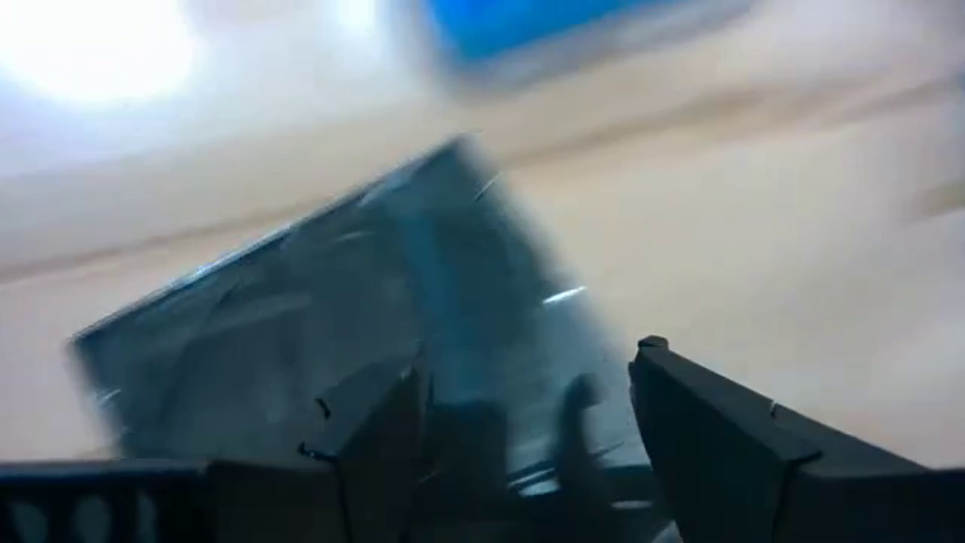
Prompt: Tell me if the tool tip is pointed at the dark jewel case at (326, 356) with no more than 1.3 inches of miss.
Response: nope

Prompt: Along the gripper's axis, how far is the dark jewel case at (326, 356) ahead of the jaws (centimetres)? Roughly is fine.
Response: 3 centimetres

